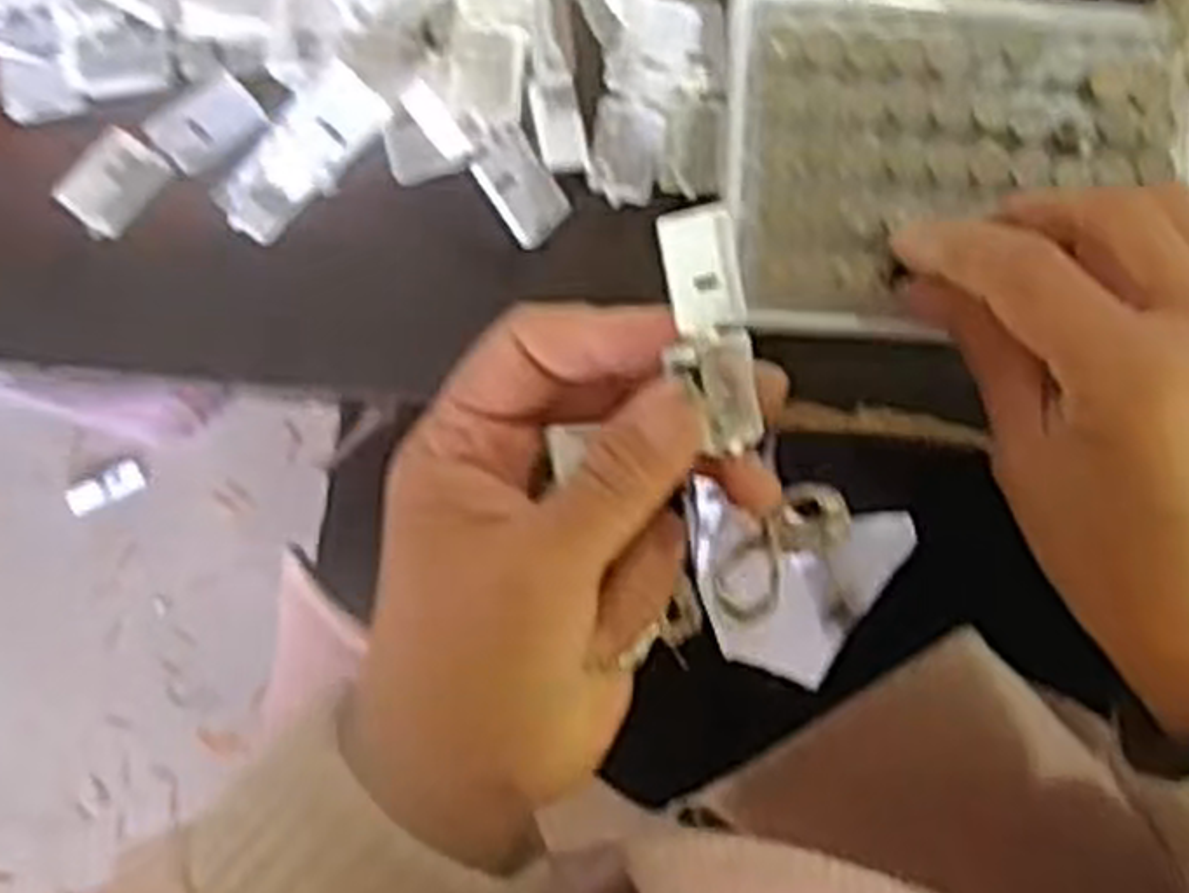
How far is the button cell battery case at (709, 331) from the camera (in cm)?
32.4
